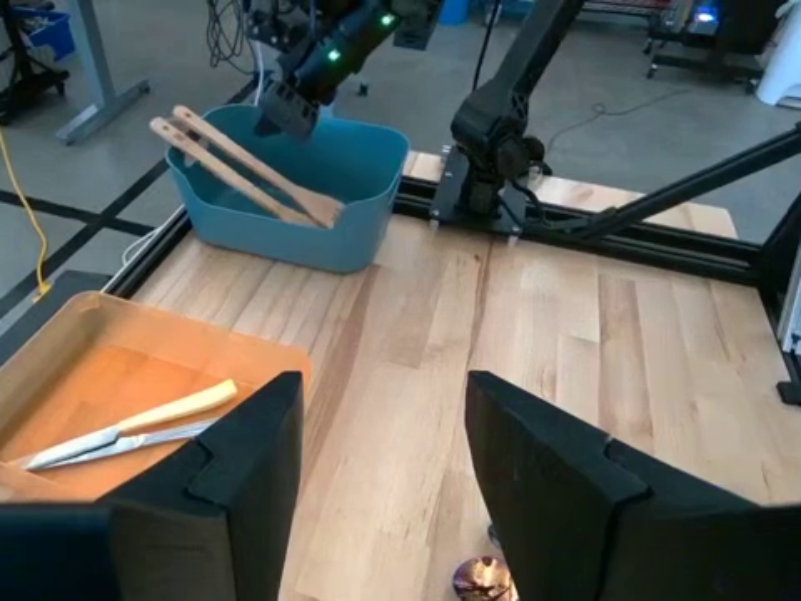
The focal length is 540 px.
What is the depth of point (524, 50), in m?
0.617
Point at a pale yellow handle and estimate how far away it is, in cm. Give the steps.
Pixel: (206, 399)
Edges: (121, 432), (236, 387)
Apparent span = √((236 - 121)² + (432 - 387)²) = 123 px
True span ≈ 11.0 cm
Depth = focal length · true span / apparent span = 540 · 11.0 / 123 = 48.3 cm
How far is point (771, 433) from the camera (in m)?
0.524
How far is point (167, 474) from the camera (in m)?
0.065
